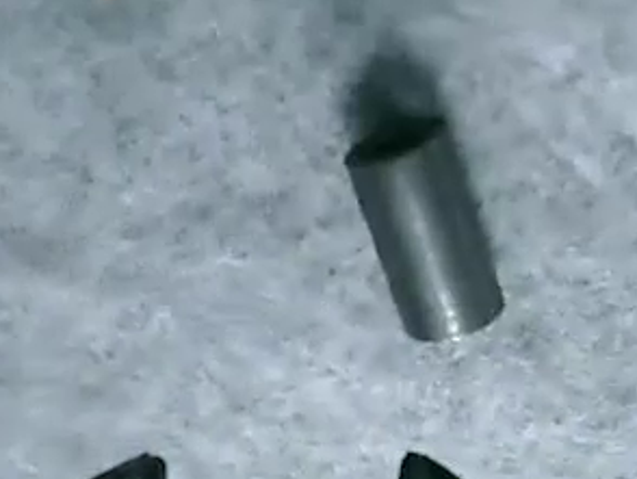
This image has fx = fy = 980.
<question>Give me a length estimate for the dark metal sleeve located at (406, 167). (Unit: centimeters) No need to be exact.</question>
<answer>close to 4 centimeters</answer>
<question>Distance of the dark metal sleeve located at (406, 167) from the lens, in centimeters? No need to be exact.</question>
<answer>About 15 centimeters from the camera.</answer>
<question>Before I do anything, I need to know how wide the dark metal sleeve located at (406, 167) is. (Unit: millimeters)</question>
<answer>Maybe 17 millimeters.</answer>
